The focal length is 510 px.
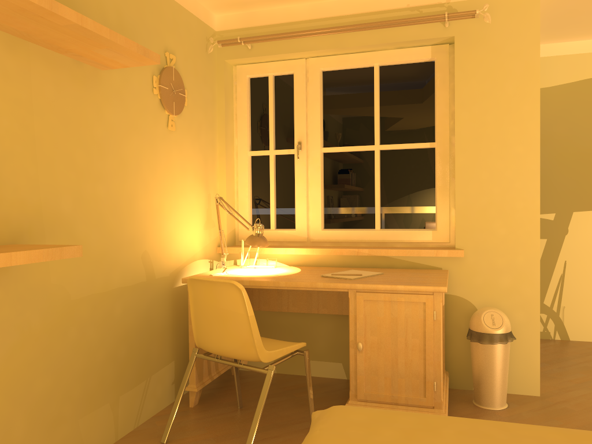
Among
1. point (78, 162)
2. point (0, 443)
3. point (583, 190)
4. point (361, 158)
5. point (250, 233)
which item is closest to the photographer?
point (0, 443)

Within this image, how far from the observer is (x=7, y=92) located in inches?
72.6

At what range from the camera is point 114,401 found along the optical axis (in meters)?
2.41

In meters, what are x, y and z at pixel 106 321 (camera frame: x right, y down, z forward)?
(-0.87, 0.46, 2.36)

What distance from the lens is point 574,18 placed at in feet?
11.8

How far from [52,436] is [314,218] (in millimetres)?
1976

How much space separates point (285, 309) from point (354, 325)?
833 mm

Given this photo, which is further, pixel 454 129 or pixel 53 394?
pixel 454 129

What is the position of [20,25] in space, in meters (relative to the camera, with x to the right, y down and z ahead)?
(-0.95, -0.68, 1.76)

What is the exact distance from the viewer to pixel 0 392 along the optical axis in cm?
181

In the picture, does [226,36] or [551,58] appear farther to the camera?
[551,58]

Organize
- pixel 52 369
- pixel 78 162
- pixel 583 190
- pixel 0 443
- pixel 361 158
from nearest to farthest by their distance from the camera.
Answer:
pixel 0 443
pixel 52 369
pixel 78 162
pixel 361 158
pixel 583 190

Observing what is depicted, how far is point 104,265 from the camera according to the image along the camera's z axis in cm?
235

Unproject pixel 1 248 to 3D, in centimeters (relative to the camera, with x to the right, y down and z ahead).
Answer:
(-94, 9, 164)

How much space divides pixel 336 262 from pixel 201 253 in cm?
86

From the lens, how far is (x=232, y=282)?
222 centimetres

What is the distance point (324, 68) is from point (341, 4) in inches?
15.8

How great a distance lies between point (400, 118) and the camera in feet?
10.8

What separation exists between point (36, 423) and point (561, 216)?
12.8ft

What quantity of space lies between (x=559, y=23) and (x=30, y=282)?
12.4ft

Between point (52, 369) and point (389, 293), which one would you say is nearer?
point (52, 369)

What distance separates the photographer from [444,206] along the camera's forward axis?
3.19 meters

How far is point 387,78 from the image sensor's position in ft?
10.8
